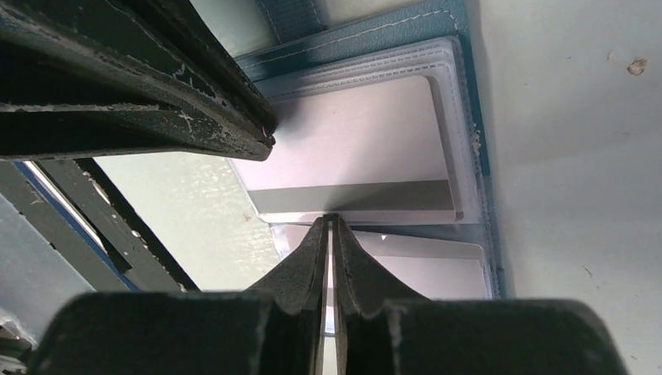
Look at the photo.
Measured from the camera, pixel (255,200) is 158 mm away.
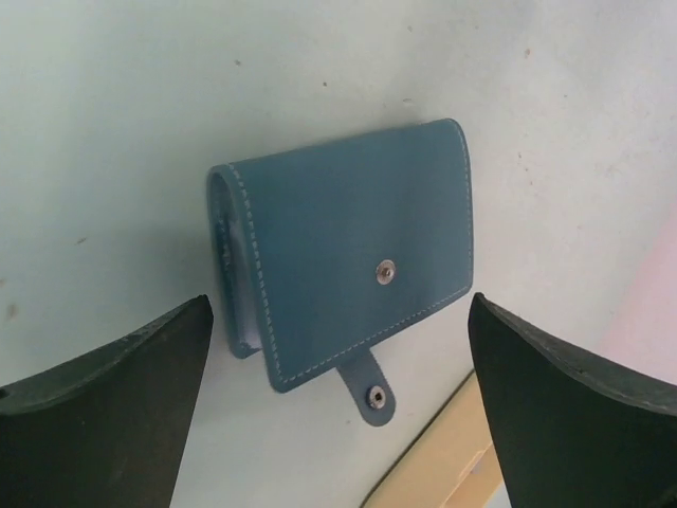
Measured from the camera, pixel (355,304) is 154 mm away.
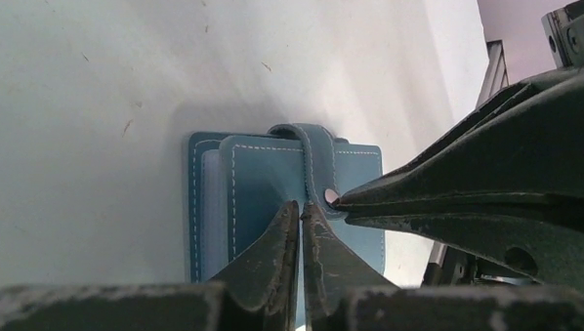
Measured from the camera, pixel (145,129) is 130 mm away.
